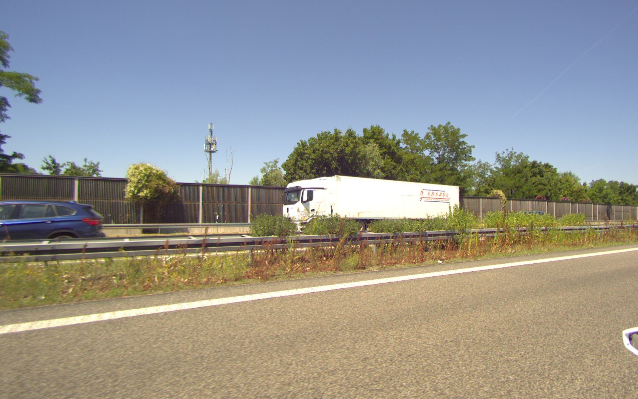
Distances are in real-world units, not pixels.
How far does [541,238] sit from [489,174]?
50726 mm

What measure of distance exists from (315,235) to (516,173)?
5861 centimetres

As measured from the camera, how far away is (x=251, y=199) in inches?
1132

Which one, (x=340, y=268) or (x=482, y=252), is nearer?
(x=340, y=268)

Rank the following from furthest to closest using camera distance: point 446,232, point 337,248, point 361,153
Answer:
1. point 361,153
2. point 446,232
3. point 337,248

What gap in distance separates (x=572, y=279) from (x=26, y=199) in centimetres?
2822

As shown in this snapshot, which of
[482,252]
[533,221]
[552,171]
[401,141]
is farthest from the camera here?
[552,171]

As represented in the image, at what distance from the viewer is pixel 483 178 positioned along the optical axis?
189ft

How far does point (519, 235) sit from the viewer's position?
546 inches

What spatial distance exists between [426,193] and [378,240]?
67.9ft

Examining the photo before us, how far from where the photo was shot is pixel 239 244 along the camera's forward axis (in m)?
7.71

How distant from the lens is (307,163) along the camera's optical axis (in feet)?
111

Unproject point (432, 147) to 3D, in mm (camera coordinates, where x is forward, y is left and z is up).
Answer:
(44143, -14946, 6993)

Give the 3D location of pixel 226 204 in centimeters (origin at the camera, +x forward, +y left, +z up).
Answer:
(2785, 810, -25)

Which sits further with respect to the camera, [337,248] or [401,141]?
[401,141]

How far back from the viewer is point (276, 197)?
29.7m

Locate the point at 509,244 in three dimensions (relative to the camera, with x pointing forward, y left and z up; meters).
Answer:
(11.18, -6.42, -1.41)

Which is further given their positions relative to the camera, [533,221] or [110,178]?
[110,178]

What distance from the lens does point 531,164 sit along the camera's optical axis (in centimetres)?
5685

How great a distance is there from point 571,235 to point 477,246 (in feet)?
20.6

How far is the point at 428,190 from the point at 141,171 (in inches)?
889

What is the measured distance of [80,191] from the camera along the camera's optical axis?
22.3 meters

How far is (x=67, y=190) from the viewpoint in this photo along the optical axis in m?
21.9
